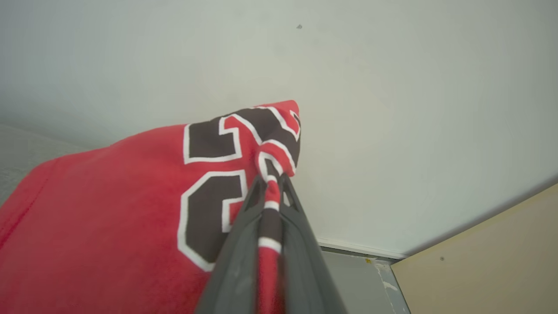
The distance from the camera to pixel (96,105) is 33.2 cm.
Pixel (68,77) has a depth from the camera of 29.5 cm.
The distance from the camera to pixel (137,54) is 29.1 cm.
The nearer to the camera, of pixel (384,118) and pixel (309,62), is pixel (309,62).
